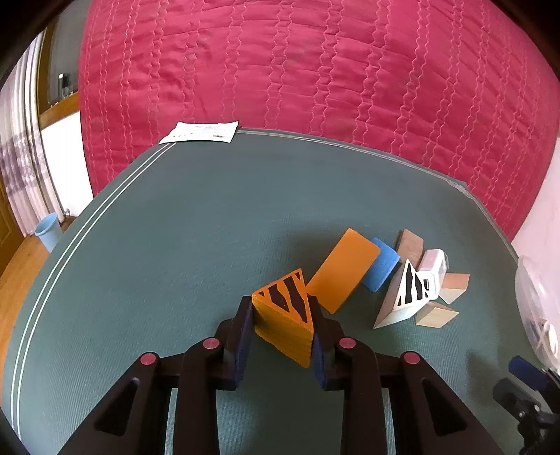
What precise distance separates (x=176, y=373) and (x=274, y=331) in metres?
0.059

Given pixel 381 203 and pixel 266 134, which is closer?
pixel 381 203

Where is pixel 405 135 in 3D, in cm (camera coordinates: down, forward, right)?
(-26.3, 40.2, 29.4)

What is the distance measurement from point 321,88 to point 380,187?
260 mm

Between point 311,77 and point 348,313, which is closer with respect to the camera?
point 348,313

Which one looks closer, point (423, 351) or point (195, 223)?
point (423, 351)

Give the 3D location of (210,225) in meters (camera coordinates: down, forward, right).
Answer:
(-0.019, 0.198, -0.068)

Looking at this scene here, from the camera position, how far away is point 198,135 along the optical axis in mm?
356

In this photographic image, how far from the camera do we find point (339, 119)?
0.404m

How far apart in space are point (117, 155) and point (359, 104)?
660 millimetres

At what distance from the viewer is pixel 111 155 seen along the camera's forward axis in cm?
45.8

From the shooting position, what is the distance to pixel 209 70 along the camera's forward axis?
33.7 centimetres

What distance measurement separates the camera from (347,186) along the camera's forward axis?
28.4 cm

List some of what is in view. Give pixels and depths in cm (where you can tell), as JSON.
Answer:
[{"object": "brown block", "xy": [410, 245], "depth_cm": 19.1}, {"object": "blue cylinder", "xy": [380, 264]}, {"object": "white charger plug", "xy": [434, 266], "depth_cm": 15.3}, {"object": "white paper slip", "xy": [201, 132], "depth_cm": 36.4}, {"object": "quilted crimson cover", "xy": [315, 77], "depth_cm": 34.6}, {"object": "orange rectangular block", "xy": [341, 275], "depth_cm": 15.0}]

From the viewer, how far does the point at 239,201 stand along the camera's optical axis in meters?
0.229

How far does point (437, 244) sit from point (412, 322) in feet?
0.448

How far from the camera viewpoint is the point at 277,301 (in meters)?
0.108

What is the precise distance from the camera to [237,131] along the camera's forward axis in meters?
0.400
